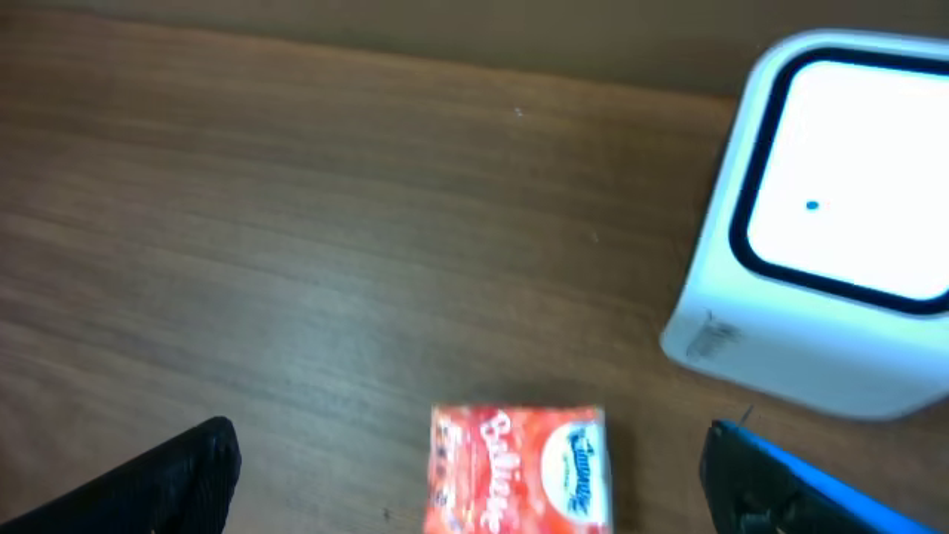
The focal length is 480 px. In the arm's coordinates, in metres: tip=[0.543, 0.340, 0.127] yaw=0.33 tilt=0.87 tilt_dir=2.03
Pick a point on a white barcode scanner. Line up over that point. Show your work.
White barcode scanner: at (831, 223)
Where the gripper would land: (509, 465)
Gap right in the image ≈ 0.117 m
Gap up in the image ≈ 0.075 m
Image right, in the arm's axes = (cos(yaw), sin(yaw)) = (cos(0.33), sin(0.33)) = (0.946, 0.324)
Image up, in the arm's axes = (-sin(yaw), cos(yaw)) = (-0.324, 0.946)
Move = gap right × image right + gap up × image up = 0.117 × (0.946, 0.324) + 0.075 × (-0.324, 0.946) = (0.086, 0.109) m
New position = tip + move = (0.543, 0.340) + (0.086, 0.109) = (0.629, 0.449) m
Length of the move = √(0.086² + 0.109²) = 0.139 m
Already lined up (within 0.02 m)? 0.139 ≥ 0.02, so no
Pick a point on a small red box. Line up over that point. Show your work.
Small red box: at (519, 473)
Where the gripper would land: (509, 465)
Gap right in the image ≈ 0.004 m
Gap up in the image ≈ -0.004 m
Image right, in the arm's axes = (cos(yaw), sin(yaw)) = (cos(0.33), sin(0.33)) = (0.946, 0.324)
Image up, in the arm's axes = (-sin(yaw), cos(yaw)) = (-0.324, 0.946)
Move = gap right × image right + gap up × image up = 0.004 × (0.946, 0.324) + (-0.004) × (-0.324, 0.946) = (0.005, -0.002) m
New position = tip + move = (0.543, 0.340) + (0.005, -0.002) = (0.548, 0.338) m
Length of the move = √(0.005² + (-0.002)²) = 0.005 m
Already lined up (within 0.02 m)? 0.005 < 0.02, so yes
